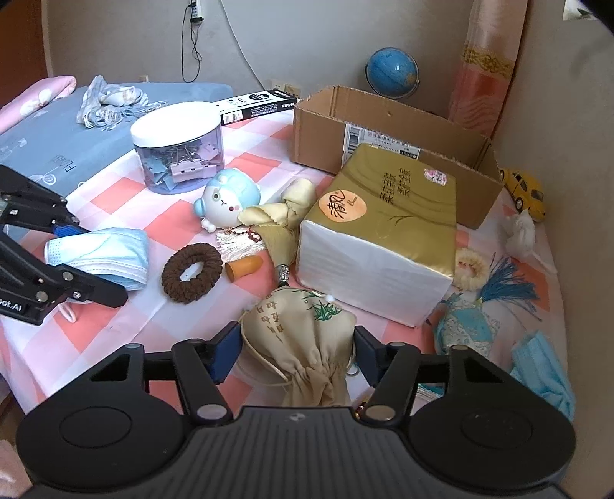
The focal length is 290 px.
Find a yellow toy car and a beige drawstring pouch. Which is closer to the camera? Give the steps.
Yellow toy car: pixel (525, 187), depth ≈ 29.7 cm
Beige drawstring pouch: pixel (299, 335), depth ≈ 13.2 cm
Depths: 13.2 < 29.7
Closer: beige drawstring pouch
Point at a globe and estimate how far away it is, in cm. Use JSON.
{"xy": [391, 70], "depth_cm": 81.9}
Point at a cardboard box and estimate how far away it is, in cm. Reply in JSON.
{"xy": [327, 134], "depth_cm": 26.6}
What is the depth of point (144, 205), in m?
0.259
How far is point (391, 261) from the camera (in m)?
0.153
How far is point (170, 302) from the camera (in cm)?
18.5
